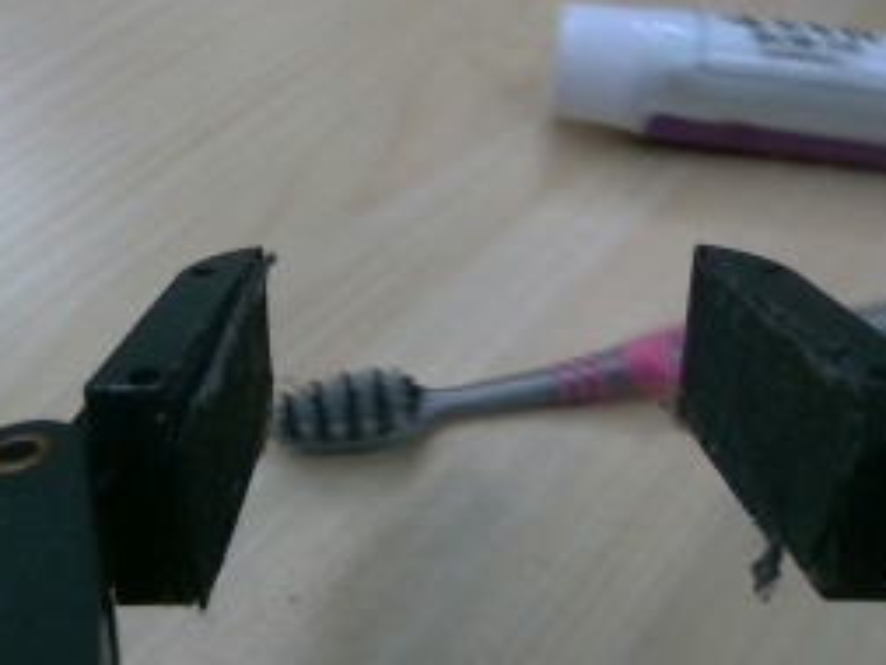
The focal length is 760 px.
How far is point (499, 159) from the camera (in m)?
0.194
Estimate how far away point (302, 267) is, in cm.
17.5
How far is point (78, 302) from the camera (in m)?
0.173
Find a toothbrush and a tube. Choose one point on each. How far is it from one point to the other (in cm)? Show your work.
Toothbrush: at (365, 411), depth ≈ 13.9 cm
Tube: at (712, 78), depth ≈ 16.7 cm
Offset in the image plane ≈ 10.0 cm
Depth offset = 16.7 − 13.9 = 2.8 cm
Distance = √(offset in the image plane² + depth offset²) = √(10.0² + 2.8²) = 10.4 cm
